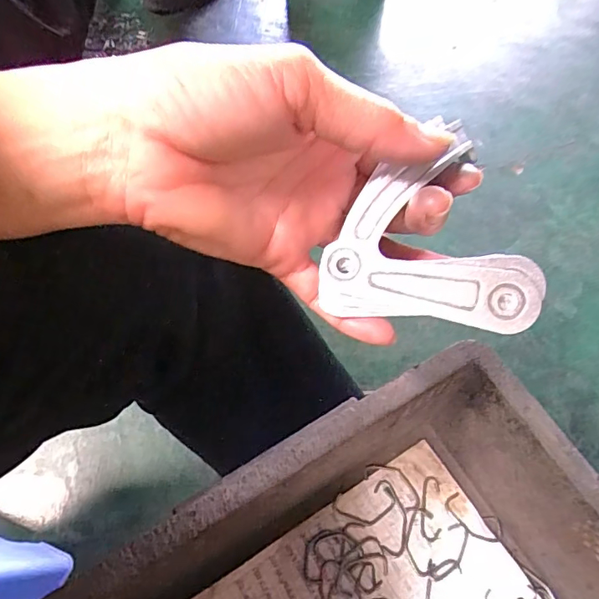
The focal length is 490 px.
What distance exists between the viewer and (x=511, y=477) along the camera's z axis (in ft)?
0.889

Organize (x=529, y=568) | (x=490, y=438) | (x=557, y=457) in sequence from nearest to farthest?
(x=557, y=457) < (x=490, y=438) < (x=529, y=568)

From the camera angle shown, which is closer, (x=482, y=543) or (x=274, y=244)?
(x=274, y=244)

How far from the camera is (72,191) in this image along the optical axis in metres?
0.160

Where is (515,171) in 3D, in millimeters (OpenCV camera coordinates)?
(346, -205, 790)

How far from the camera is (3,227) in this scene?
178 mm

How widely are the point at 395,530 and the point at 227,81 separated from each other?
0.937 ft

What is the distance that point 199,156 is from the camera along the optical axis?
0.157 meters

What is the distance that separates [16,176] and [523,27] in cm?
139.3

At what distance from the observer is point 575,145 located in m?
0.807

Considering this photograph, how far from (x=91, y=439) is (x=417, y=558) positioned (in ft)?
1.451

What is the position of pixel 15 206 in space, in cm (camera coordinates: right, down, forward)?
(-9.6, -3.2, 16.7)

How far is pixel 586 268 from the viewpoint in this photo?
2.317ft

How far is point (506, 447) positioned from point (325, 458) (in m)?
0.100

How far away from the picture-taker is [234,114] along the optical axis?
0.476 feet

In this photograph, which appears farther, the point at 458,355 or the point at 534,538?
the point at 534,538

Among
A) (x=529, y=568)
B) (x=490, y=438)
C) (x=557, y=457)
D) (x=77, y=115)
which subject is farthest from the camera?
(x=529, y=568)

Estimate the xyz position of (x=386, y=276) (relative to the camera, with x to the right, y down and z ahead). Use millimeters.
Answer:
(30, -8, 173)

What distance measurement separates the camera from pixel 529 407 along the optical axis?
0.782 ft

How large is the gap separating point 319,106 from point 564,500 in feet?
0.698

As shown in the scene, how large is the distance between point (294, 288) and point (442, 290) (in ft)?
0.185

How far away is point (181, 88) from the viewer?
0.465 feet

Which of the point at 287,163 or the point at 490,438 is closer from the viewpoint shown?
the point at 287,163
